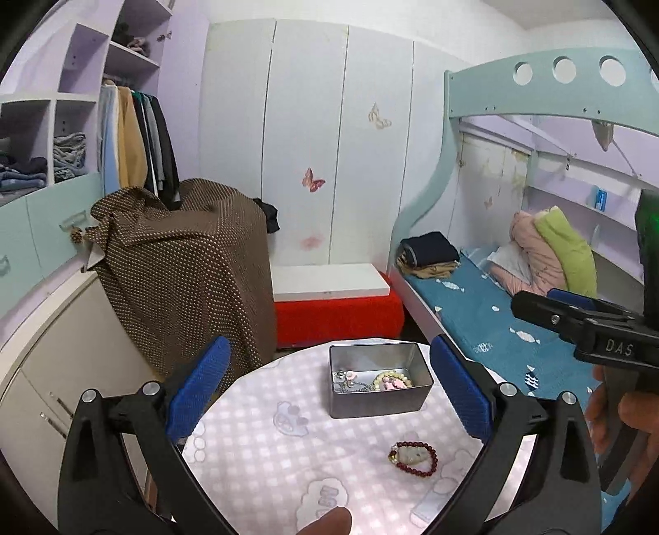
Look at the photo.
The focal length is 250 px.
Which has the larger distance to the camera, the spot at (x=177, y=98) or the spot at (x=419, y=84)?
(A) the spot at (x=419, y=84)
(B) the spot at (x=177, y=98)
A

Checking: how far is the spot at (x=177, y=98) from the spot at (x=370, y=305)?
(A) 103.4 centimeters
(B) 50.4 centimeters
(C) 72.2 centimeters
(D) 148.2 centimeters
D

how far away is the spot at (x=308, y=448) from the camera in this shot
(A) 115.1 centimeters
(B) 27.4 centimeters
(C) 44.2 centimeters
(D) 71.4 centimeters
B

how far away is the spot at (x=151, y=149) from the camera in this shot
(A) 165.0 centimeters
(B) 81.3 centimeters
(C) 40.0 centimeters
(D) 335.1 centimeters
B

